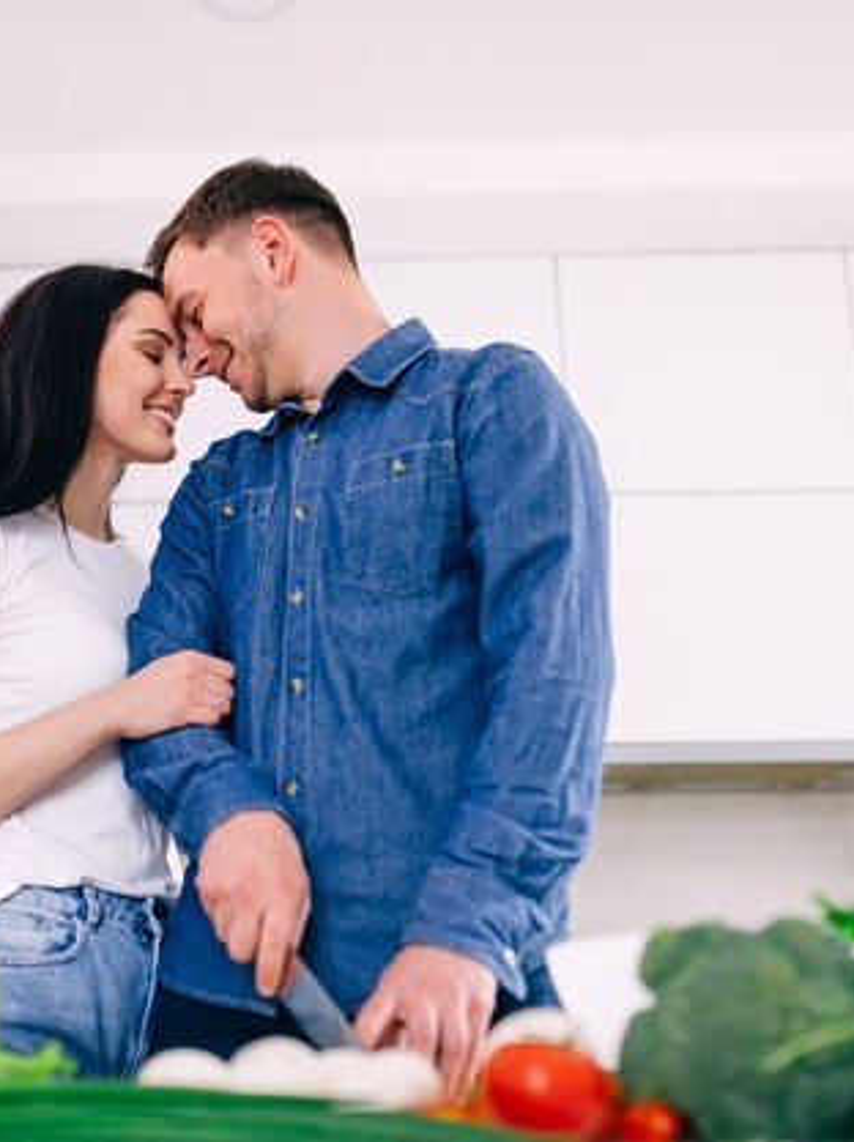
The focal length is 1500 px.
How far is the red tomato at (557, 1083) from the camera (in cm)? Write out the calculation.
Endpoints: (479, 1080), (619, 1100)
True size: about 5.3 cm
Size in pixels = sqrt((619 - 479)^2 + (1100 - 1080)^2) = 141 px
Distance = focal length * true size / size in pixels = 1500 * 5.3 / 141 = 56.4 cm
